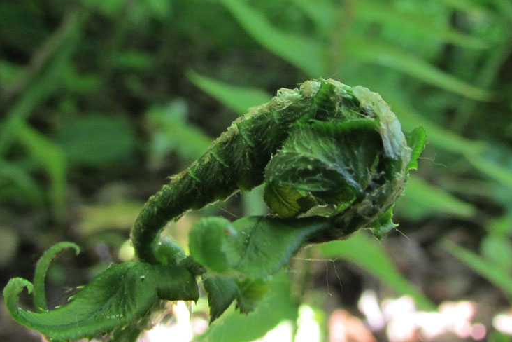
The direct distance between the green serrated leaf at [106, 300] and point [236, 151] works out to 0.034 m.
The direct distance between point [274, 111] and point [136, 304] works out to 0.040 m.
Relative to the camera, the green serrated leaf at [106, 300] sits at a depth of 0.151 m.
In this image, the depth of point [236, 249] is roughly 0.139 m.
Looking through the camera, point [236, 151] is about 0.149 m away.
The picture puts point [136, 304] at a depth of 0.147 m.
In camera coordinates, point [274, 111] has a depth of 0.149 m.
